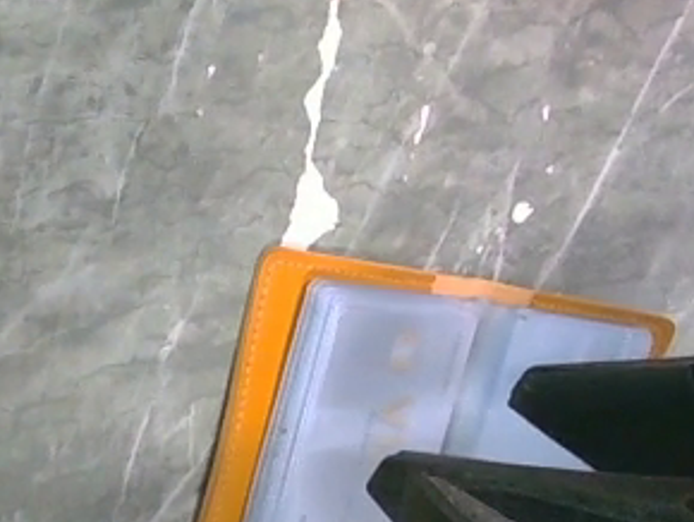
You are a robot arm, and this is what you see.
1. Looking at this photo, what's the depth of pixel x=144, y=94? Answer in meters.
Roughly 0.21m.
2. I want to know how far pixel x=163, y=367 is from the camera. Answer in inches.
It's about 9in away.
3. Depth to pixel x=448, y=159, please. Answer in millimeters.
I'd say 271mm.
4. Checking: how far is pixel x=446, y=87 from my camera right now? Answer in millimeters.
About 263mm from the camera.
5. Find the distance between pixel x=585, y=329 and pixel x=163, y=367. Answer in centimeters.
My estimate is 14cm.
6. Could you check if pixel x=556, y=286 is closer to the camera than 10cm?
Nope.
